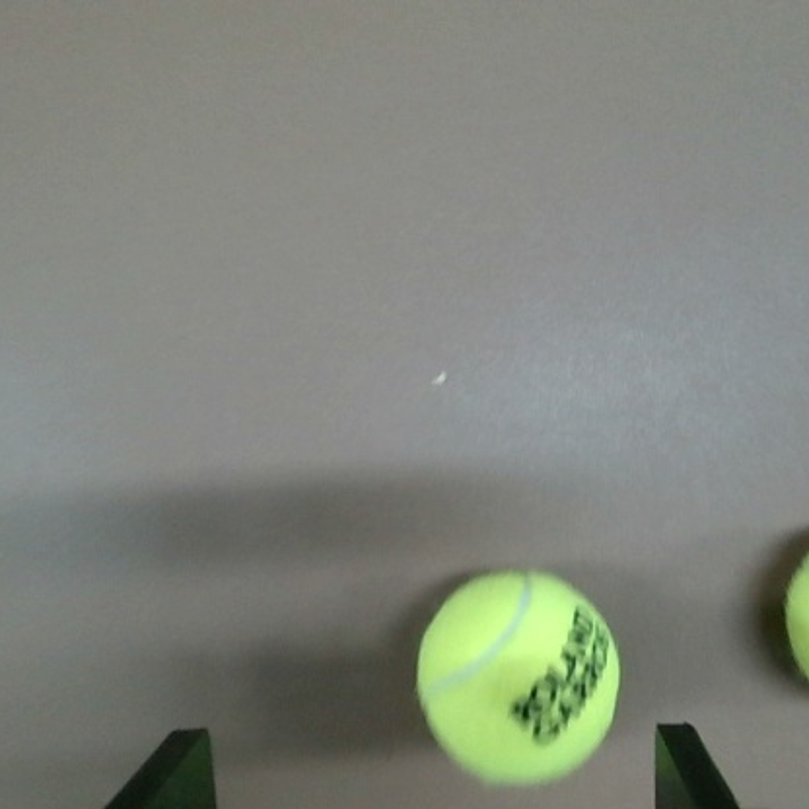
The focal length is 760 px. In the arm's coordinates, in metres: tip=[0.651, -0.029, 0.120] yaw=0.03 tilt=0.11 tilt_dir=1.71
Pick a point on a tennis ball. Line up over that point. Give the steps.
Tennis ball: at (516, 679)
Spot straight below the gripper: (450, 659)
Error right in the image ≈ 0.020 m
Error up in the image ≈ -0.005 m
Image right, in the arm's axes = (cos(yaw), sin(yaw)) = (cos(0.03), sin(0.03)) = (1.000, 0.030)
Image up, in the arm's axes = (-sin(yaw), cos(yaw)) = (-0.030, 1.000)
Move = error right × image right + error up × image up = 0.020 × (1.000, 0.030) + (-0.005) × (-0.030, 1.000) = (0.020, -0.004) m
Goal = tip + move = (0.651, -0.029) + (0.020, -0.004) = (0.671, -0.033) m
Length of the move = √(0.020² + (-0.004)²) = 0.02040 m
Already lined up (within 0.02 m)? 0.02040 ≥ 0.02, so no
